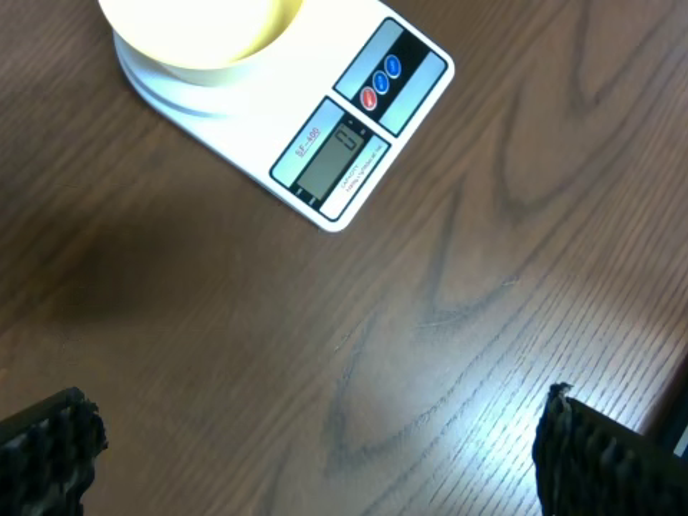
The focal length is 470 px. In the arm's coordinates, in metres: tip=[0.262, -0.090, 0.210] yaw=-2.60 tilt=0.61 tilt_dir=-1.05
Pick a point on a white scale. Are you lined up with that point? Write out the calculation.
White scale: at (310, 122)
Spot straight below the gripper: (314, 358)
Offset right in the image ~ -0.004 m
Offset up in the image ~ 0.154 m
Image right, in the arm's axes = (cos(yaw), sin(yaw)) = (cos(-2.60), sin(-2.60)) = (-0.857, -0.516)
Image up, in the arm's axes = (-sin(yaw), cos(yaw)) = (0.516, -0.857)
Move = offset right * image right + offset up * image up = -0.004 * (-0.857, -0.516) + 0.154 * (0.516, -0.857) = (0.083, -0.130) m
Target = tip + move = (0.262, -0.090) + (0.083, -0.130) = (0.345, -0.220) m
Distance to move = sqrt(0.083**2 + (-0.130)**2) = 0.154 m
Lined up (within 0.02 m)? 0.154 >= 0.02, so no
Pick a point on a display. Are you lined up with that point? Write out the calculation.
Display: at (341, 148)
Spot straight below the gripper: (314, 358)
Offset right in the image ~ 0.017 m
Offset up in the image ~ 0.138 m
Image right, in the arm's axes = (cos(yaw), sin(yaw)) = (cos(-2.60), sin(-2.60)) = (-0.857, -0.516)
Image up, in the arm's axes = (-sin(yaw), cos(yaw)) = (0.516, -0.857)
Move = offset right * image right + offset up * image up = 0.017 * (-0.857, -0.516) + 0.138 * (0.516, -0.857) = (0.057, -0.127) m
Target = tip + move = (0.262, -0.090) + (0.057, -0.127) = (0.319, -0.217) m
Distance to move = sqrt(0.057**2 + (-0.127)**2) = 0.139 m
Lined up (within 0.02 m)? 0.139 >= 0.02, so no
